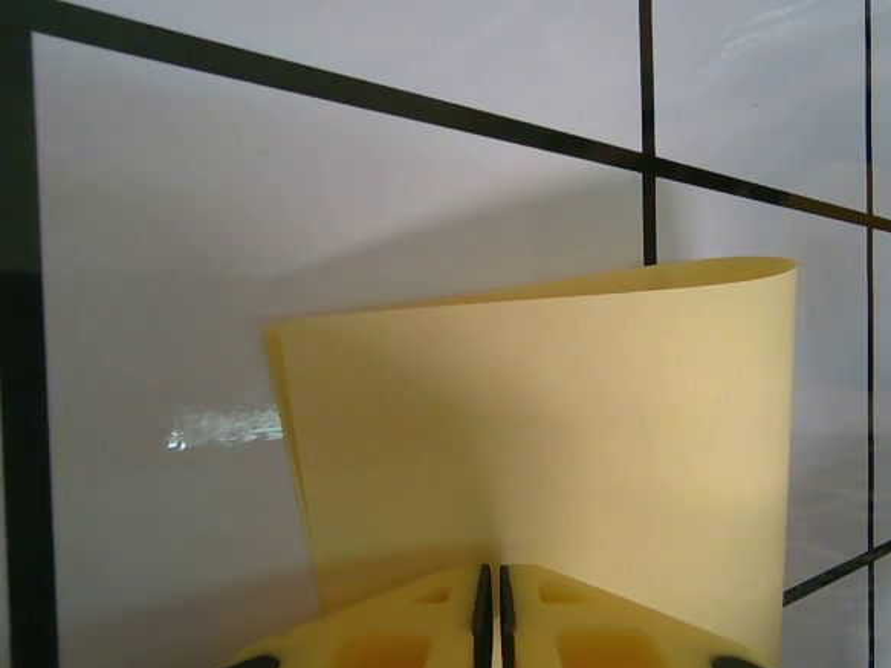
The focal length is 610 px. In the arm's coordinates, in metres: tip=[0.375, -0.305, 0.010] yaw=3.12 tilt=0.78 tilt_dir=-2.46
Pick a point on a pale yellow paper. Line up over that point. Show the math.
Pale yellow paper: pixel (589, 428)
Going straight down, the gripper lands at: (481, 584)
Gap right in the picture ~ 0.020 m
Gap up in the picture ~ 0.024 m
Picture right, in the arm's axes = (cos(yaw), sin(yaw)) = (cos(3.12), sin(3.12)) = (-1.000, 0.022)
Picture up, in the arm's axes = (-sin(yaw), cos(yaw)) = (-0.022, -1.000)
Move = gap right * picture right + gap up * picture up = 0.020 * (-1.000, 0.022) + 0.024 * (-0.022, -1.000) = (-0.021, -0.024) m
Target = tip + move = (0.375, -0.305) + (-0.021, -0.024) = (0.354, -0.329) m
Distance to move = sqrt((-0.021)**2 + (-0.024)**2) = 0.032 m
Already lined up (within 0.02 m)? 0.032 >= 0.02, so no
